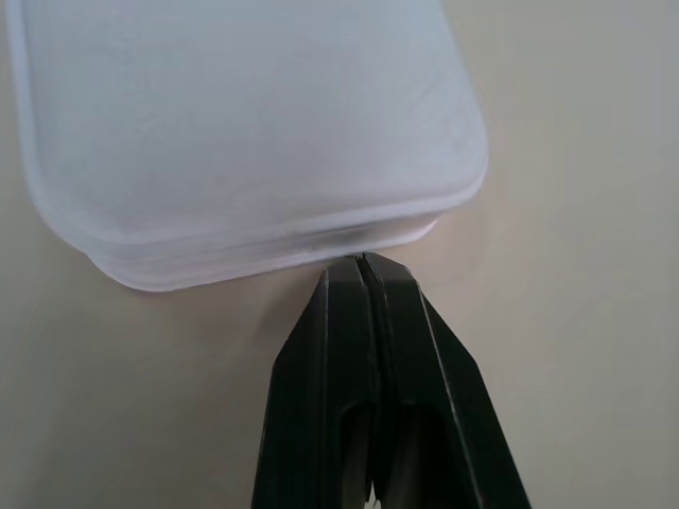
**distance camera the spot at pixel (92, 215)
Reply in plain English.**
Depth: 0.073 metres.

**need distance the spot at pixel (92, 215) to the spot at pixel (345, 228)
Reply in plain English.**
I get 0.047 metres.

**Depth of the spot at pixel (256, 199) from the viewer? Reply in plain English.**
The spot at pixel (256, 199) sits about 0.082 metres away.

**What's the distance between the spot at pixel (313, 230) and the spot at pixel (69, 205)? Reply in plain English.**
Close to 0.044 metres.

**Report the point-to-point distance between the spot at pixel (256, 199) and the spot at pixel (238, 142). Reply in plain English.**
Roughly 0.013 metres in a straight line.

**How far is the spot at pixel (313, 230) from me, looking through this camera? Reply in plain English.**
About 0.085 metres from the camera.

